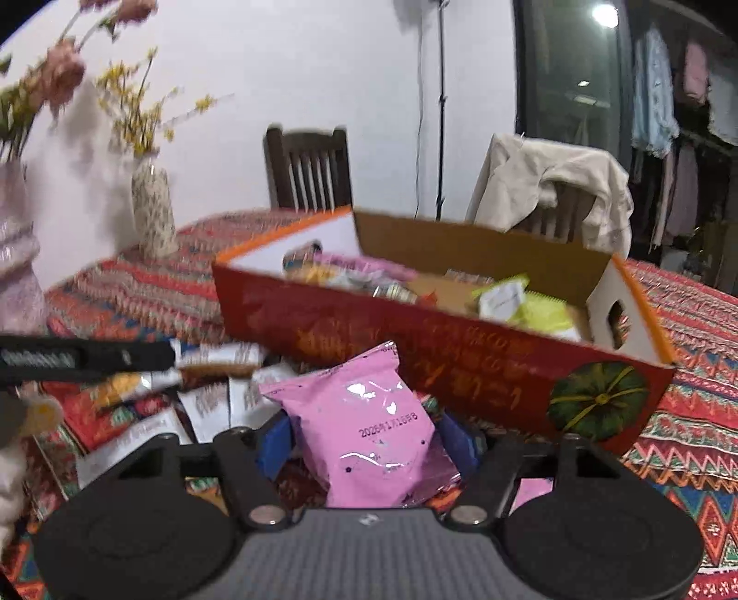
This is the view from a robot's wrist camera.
When you look at this photo, can you tell me which of the two, pixel (489,344) or pixel (160,561), is positioned farther away from the camera that took it?
=> Pixel (489,344), I'd say.
hey which is further back, pixel (237,222) or pixel (588,130)
=> Pixel (588,130) lies farther out.
Work out how far pixel (178,462) is from the camera's viewpoint. (in metres) No need to be exact.
=> About 0.07 m from the camera.
Can you tell how far pixel (489,101) is from the camera? (in metres) No need to be exact.
=> Somewhere near 1.43 m.
Find the depth of pixel (156,201). (in metres) No need to be exact.
=> Approximately 0.47 m.
In three-dimensional space, how far apart are pixel (489,101) and pixel (156,201)? (in metres) No need to be exact.
=> The distance is about 1.71 m.
